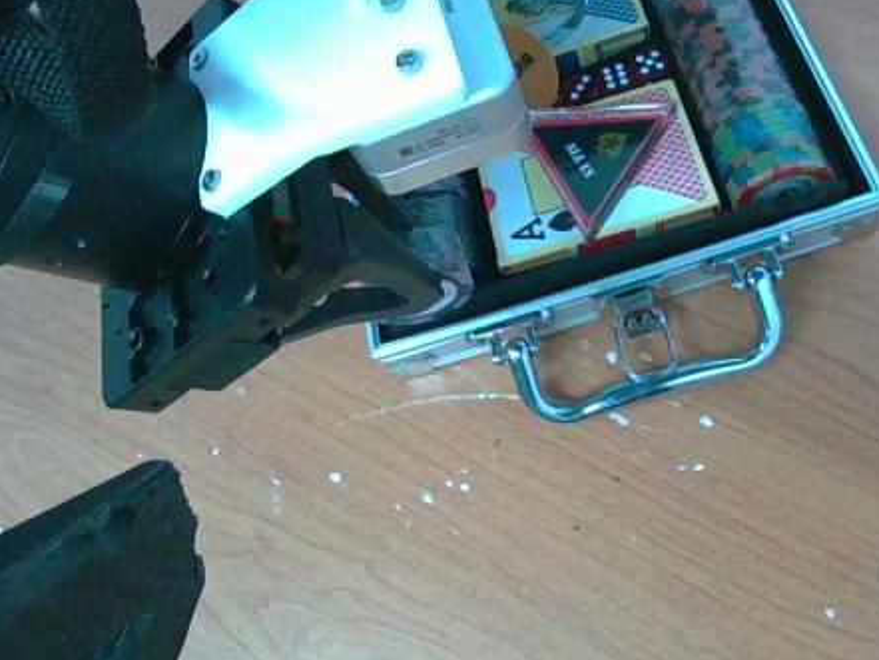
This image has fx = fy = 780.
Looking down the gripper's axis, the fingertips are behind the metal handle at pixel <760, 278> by 18.2 cm.
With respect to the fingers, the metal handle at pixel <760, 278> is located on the right.
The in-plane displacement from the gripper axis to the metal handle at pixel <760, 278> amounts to 7.8 cm to the right and 7.3 cm down.
